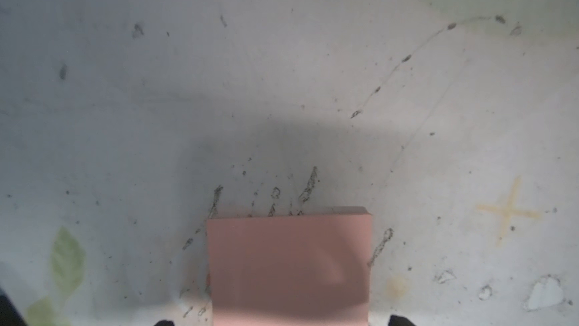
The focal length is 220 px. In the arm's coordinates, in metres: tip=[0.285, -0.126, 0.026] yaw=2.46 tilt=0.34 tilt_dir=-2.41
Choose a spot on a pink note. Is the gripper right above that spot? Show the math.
Pink note: at (291, 271)
Spot straight below the gripper: (280, 314)
Error right in the picture ≈ 0.005 m
Error up in the picture ≈ 0.018 m
Picture right, in the arm's axes = (cos(yaw), sin(yaw)) = (cos(2.46), sin(2.46)) = (-0.777, 0.630)
Picture up, in the arm's axes = (-sin(yaw), cos(yaw)) = (-0.630, -0.777)
Move = error right × picture right + error up × picture up = 0.005 × (-0.777, 0.630) + 0.018 × (-0.630, -0.777) = (-0.015, -0.011) m
Goal = tip + move = (0.285, -0.126) + (-0.015, -0.011) = (0.270, -0.137) m
Distance to move = √((-0.015)² + (-0.011)²) = 0.019 m
Lined up (within 0.02 m)? 0.019 < 0.02, so yes
